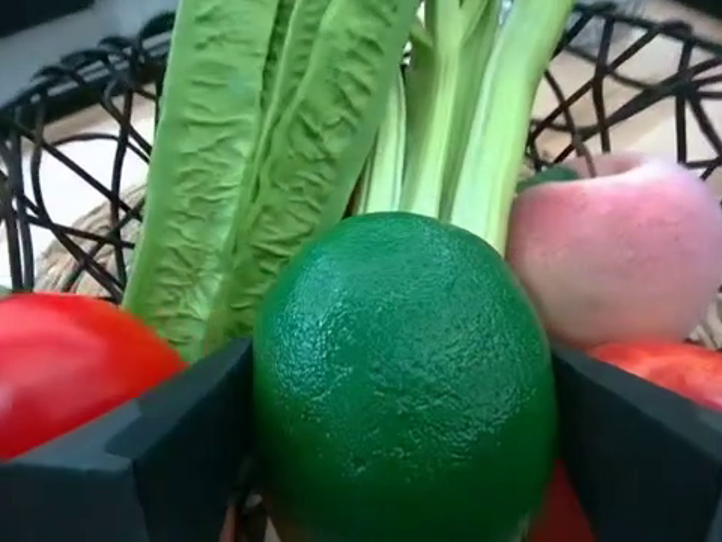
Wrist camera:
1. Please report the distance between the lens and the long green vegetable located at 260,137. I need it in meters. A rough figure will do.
Approx. 0.14 m
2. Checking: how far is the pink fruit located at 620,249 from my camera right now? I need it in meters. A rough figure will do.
Approx. 0.14 m
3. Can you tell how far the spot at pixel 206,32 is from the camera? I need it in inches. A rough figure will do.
Approx. 5 in
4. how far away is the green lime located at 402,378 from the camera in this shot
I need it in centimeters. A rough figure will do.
Approx. 8 cm
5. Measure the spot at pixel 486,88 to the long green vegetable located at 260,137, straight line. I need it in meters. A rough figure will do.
Approx. 0.08 m
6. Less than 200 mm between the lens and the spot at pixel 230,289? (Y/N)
Y
